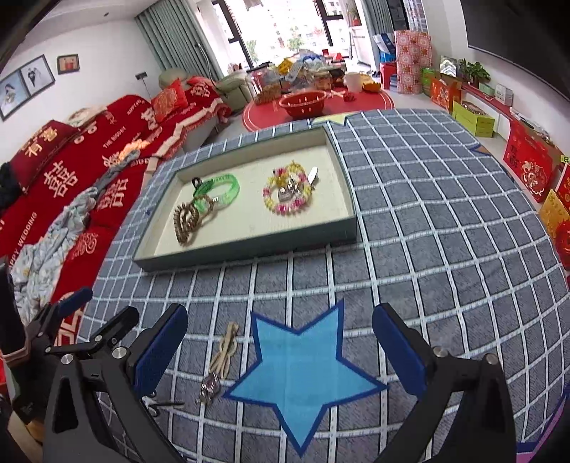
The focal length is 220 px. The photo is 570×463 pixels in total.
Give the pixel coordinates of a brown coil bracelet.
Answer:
(186,220)

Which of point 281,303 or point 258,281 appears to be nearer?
point 281,303

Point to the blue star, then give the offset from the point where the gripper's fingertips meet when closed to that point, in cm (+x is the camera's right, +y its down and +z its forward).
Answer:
(303, 370), offset (1.9, 6.8, 2.8)

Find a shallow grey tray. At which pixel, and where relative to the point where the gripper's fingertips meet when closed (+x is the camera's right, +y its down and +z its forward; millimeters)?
(246, 249), offset (-35, -30, 99)

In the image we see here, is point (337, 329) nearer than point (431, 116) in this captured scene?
Yes

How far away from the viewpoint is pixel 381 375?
0.135 meters

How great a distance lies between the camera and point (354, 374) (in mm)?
143

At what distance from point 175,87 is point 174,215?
2149 mm

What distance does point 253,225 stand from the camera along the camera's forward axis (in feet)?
0.876

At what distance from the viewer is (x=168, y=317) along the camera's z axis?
3.53 inches

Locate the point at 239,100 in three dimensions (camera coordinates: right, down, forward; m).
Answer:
(-0.447, -1.625, 2.078)

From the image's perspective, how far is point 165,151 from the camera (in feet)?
3.724

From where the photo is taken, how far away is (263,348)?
0.179 m

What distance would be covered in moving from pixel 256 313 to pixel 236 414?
0.328 ft

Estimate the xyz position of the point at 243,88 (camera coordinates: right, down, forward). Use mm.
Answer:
(-400, -1733, 1977)

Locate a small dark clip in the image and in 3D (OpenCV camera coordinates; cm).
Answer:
[159,406], at (-12.9, 17.5, 15.9)

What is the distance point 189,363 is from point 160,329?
0.455 feet

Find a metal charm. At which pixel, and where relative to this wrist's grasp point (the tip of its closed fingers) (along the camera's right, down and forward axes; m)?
(222, 360), offset (-0.054, 0.072, 0.049)

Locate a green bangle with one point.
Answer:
(223, 189)

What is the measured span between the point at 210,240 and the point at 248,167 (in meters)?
0.155

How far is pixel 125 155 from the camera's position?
44.67 inches

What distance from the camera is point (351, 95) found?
2.354 ft

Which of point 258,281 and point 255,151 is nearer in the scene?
point 258,281
